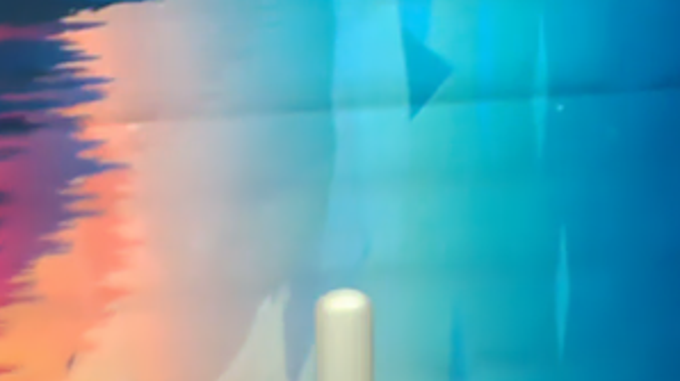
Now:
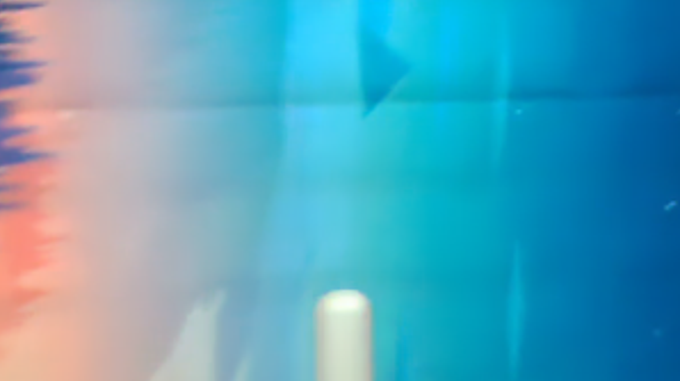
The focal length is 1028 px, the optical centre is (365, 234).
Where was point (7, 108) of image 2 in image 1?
[79, 122]
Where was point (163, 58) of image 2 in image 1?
[222, 69]
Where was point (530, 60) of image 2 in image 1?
[567, 57]
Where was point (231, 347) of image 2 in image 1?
[295, 338]
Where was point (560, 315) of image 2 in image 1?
[600, 299]
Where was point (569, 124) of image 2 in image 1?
[605, 117]
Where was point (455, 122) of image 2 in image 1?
[497, 119]
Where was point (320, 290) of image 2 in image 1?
[375, 282]
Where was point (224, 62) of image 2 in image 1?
[279, 71]
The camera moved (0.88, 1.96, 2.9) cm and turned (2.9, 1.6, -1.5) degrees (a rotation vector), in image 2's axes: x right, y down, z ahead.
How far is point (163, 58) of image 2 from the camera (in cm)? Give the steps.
Match in image 1: (222, 69)
Lens distortion: small
Corrected for the turn = (222, 69) rotated by (-2.9, -1.6, 1.5) degrees = (197, 117)
Disparity in y = 117 - 58 = 59 px
Pixels from centre = 117 - 234 = -117 px
Depth = (focal length · move down - pixels from centre · move ahead) / disparity = (1028 · 1.96 - (-117) · 2.9) / 59 = (2014.88 - (-339.3)) / 59 = 2354.18 / 59 = 39.9 cm
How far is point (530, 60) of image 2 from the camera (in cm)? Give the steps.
Match in image 1: (567, 57)
Lens distortion: small
Corrected for the turn = (567, 57) rotated by (-2.9, -1.6, 1.5) degrees = (540, 116)
Disparity in y = 116 - 60 = 56 px
Pixels from centre = 116 - 234 = -118 px
Depth = (focal length · move down - pixels from centre · move ahead) / disparity = (1028 · 1.96 - (-118) · 2.9) / 56 = (2014.88 - (-342.2)) / 56 = 2357.08 / 56 = 42.1 cm
